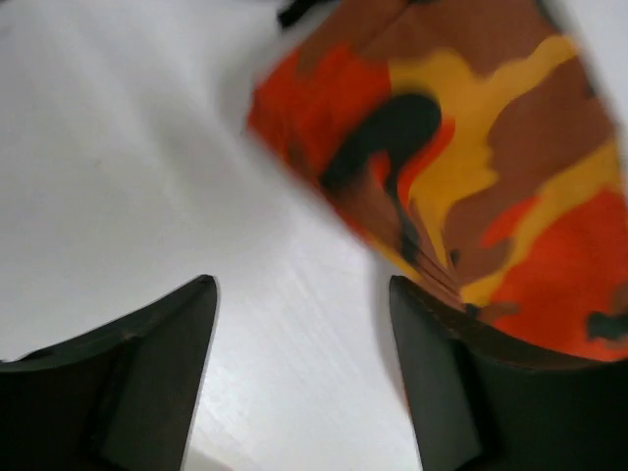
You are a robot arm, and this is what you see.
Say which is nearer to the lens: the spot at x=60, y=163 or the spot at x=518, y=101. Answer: spot at x=60, y=163
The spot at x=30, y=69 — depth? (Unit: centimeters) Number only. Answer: 17.5
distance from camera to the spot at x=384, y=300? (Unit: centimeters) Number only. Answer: 24.0
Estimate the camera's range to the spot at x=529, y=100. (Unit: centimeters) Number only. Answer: 21.9
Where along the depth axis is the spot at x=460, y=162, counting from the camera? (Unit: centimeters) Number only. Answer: 22.2
